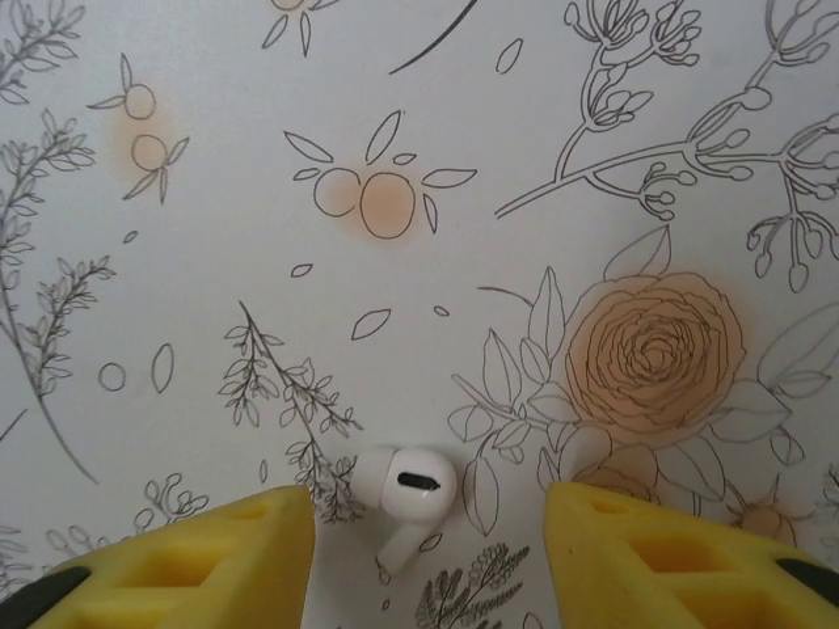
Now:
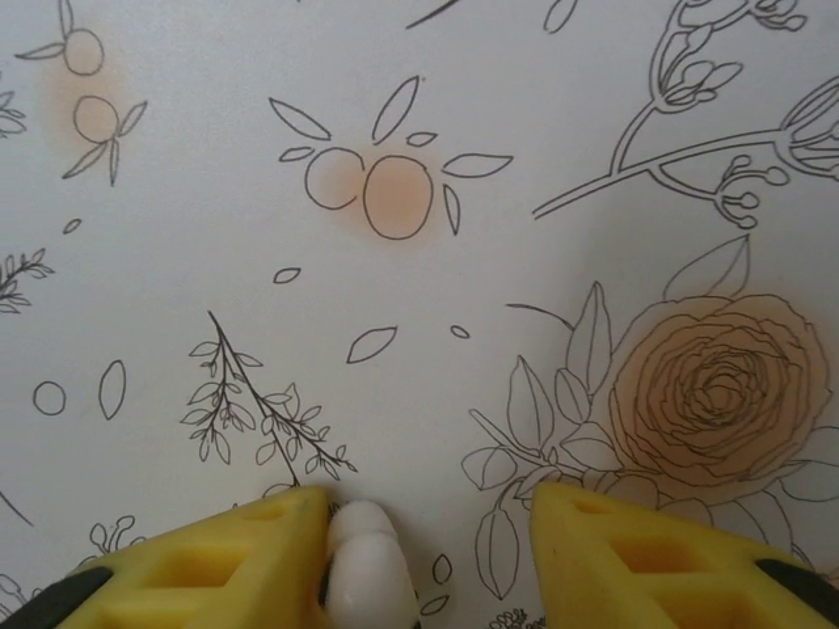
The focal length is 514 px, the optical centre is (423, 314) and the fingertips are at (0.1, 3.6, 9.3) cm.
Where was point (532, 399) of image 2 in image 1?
[503, 364]
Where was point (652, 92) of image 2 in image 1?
[583, 116]
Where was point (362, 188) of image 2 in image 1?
[359, 198]
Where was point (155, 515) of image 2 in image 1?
[197, 473]
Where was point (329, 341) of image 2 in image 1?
[337, 322]
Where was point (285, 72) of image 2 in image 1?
[296, 111]
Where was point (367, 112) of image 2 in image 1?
[361, 139]
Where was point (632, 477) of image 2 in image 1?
[588, 427]
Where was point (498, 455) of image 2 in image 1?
[477, 412]
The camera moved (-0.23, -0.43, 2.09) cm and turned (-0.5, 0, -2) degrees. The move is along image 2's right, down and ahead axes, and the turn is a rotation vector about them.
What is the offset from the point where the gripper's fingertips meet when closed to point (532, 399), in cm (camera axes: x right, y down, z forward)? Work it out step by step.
In image 1: (503, 364)
Lens distortion: small
Without the rotation = (503, 364) rotated by (0.5, 0, 2) degrees = (501, 362)
Shift in y = 362 − 399 = -37 px
Pixels from centre = 362 − 314 = 48 px
Depth = (focal length × move down − pixels from centre × move ahead) ÷ shift = (514 × (-0.43) − 48 × 2.09) ÷ (-37) = (-221.02 − 100.32) ÷ (-37) = -321.34 ÷ (-37) = 8.7 cm
Right of the camera = (x − centre x) × depth ÷ focal length = (532 − 423) × 8.7 ÷ 514 = 1.8 cm
Down from the camera = (y − centre y) × depth ÷ focal length = (399 − 314) × 8.7 ÷ 514 = 1.4 cm
Offset = (right, down, depth) − fingertips = (1.8, 1.4, 8.7) − (0.1, 3.6, 9.3) = (1.7, -2.2, -0.6) cm
Would closing now pinch that exact spot? no
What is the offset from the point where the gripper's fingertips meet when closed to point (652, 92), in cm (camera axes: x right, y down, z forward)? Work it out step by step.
In image 1: (583, 116)
Lens distortion: small
Without the rotation = (583, 116) rotated by (0.5, 0, 2) degrees = (590, 117)
Shift in x = 590 − 652 = -62 px
Pixels from centre = 590 − 423 = 167 px
Depth = (focal length × move right − pixels from centre × move ahead) ÷ shift = (514 × (-0.23) − 167 × 2.09) ÷ (-62) = (-118.22 − 349.03) ÷ (-62) = -467.25 ÷ (-62) = 7.5 cm
Right of the camera = (x − centre x) × depth ÷ focal length = (652 − 423) × 7.5 ÷ 514 = 3.3 cm
Down from the camera = (y − centre y) × depth ÷ focal length = (92 − 314) × 7.5 ÷ 514 = -3.2 cm
Offset = (right, down, depth) − fingertips = (3.3, -3.2, 7.5) − (0.1, 3.6, 9.3) = (3.2, -6.8, -1.8) cm
Would closing now pinch that exact spot? no
